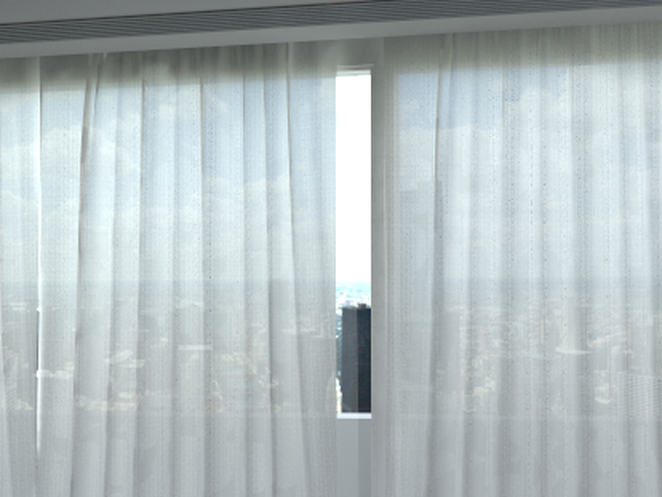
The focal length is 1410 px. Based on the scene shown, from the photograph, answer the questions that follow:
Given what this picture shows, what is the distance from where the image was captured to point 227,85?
4.93 meters

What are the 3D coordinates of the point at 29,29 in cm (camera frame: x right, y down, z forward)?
(-94, -69, 456)

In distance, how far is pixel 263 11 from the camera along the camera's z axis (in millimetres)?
4261

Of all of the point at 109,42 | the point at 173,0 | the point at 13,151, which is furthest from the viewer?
the point at 13,151

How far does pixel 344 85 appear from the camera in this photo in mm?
4878

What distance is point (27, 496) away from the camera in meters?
5.07

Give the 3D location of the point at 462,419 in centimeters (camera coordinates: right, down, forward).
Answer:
(43, 55, 454)

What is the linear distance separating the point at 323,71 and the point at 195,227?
0.71 meters

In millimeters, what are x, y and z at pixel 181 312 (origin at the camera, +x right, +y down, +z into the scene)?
(-507, 220, 4914)

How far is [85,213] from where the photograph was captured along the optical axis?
499cm

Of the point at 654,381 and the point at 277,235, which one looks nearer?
the point at 654,381

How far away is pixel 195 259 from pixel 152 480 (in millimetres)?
771

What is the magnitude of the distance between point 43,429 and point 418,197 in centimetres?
157

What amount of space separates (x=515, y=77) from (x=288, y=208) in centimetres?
91

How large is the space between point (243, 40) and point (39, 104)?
89 cm

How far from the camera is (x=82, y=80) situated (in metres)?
5.10

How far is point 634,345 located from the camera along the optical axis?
4.35m

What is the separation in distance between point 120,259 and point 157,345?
1.08ft

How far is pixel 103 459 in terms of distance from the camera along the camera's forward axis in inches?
198

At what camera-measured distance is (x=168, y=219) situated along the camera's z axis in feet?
16.4

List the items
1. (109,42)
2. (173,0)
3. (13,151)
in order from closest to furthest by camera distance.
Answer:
(173,0) → (109,42) → (13,151)

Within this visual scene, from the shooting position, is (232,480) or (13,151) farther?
(13,151)
